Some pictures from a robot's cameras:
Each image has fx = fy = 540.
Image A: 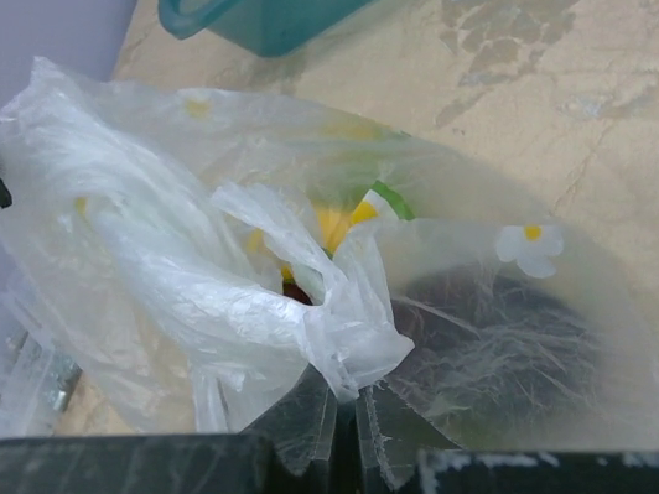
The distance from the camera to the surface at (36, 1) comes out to 73.5 cm.
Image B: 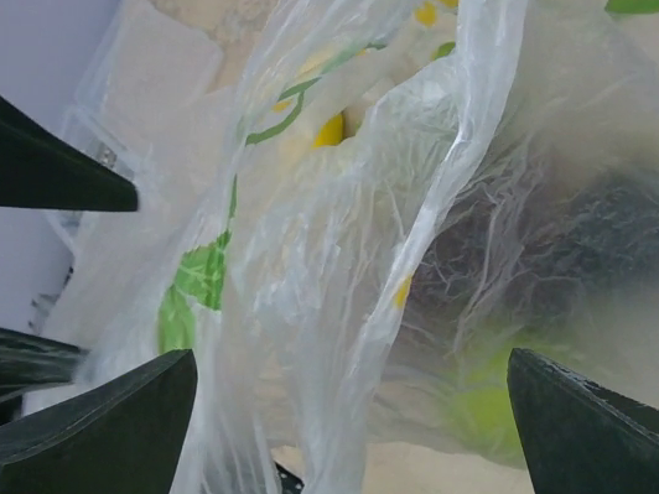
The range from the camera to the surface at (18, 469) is 7.2 cm.
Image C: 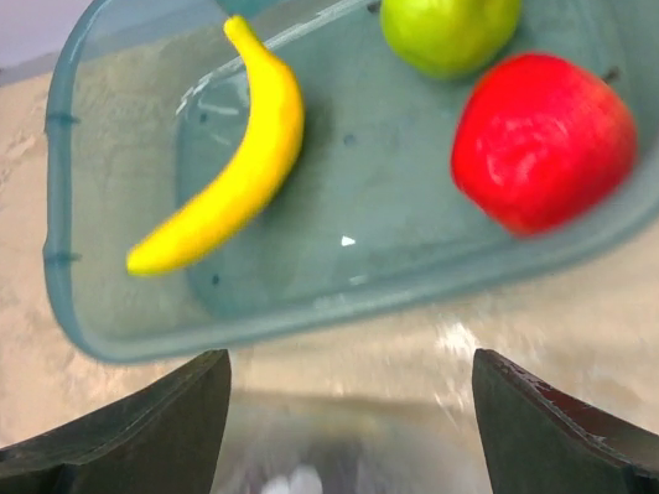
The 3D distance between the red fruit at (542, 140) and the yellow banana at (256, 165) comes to 17.1 cm.
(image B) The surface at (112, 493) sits 9.9 cm from the camera.
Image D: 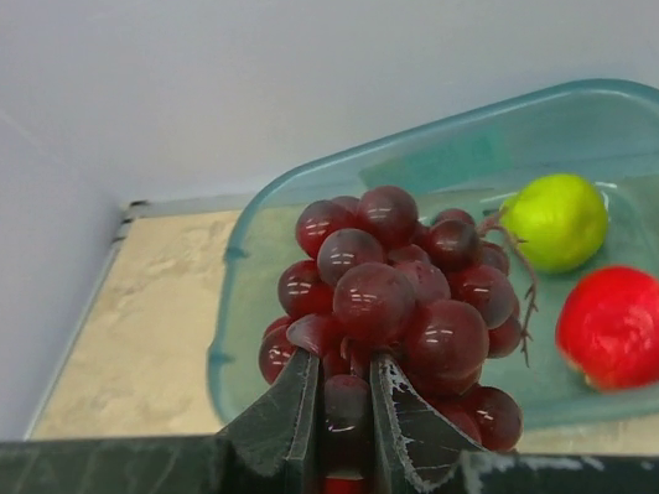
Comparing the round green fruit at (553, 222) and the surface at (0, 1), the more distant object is the surface at (0, 1).
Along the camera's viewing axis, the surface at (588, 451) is 33.7 cm out.
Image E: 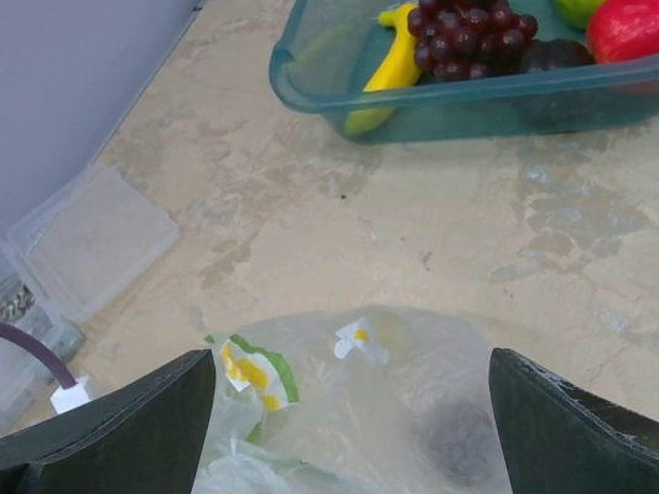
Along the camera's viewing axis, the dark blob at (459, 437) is 32.5 cm out.
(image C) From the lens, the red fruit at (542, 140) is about 20.8 cm away.
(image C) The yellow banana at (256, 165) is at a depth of 32.4 cm.
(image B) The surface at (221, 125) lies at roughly 52.0 cm from the camera.
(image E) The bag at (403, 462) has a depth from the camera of 32.9 cm.
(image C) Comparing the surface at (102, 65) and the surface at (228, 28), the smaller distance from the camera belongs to the surface at (228, 28).
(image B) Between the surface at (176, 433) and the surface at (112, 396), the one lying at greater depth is the surface at (176, 433).
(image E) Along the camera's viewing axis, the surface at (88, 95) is 74.1 cm out.
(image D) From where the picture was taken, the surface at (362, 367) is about 12.6 cm away.
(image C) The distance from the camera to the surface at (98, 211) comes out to 36.7 cm.
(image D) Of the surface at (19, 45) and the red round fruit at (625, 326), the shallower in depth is the red round fruit at (625, 326).
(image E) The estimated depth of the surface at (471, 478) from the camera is 31.2 cm.
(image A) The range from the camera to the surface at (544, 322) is 22.0 cm.
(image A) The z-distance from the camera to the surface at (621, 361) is 20.7 cm.
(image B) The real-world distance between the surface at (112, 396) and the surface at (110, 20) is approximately 72.9 cm.
